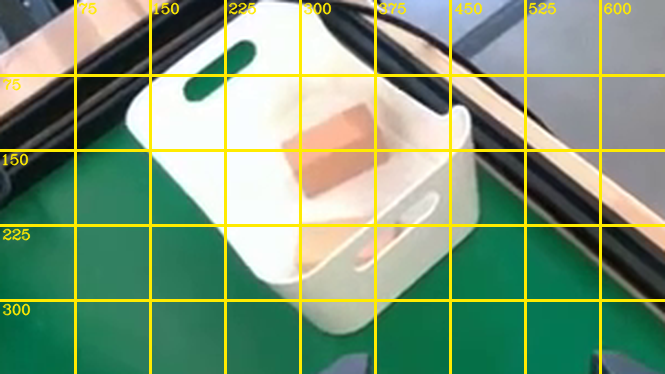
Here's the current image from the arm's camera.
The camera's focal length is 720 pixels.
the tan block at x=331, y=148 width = 4.0 centimeters
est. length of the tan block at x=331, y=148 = 5.8 centimeters
